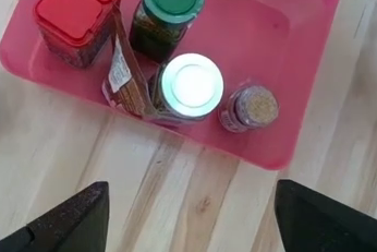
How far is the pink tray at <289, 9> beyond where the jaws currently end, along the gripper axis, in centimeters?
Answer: 29.8 centimeters.
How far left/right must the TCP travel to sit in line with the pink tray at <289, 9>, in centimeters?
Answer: 12.3 centimeters right, approximately.
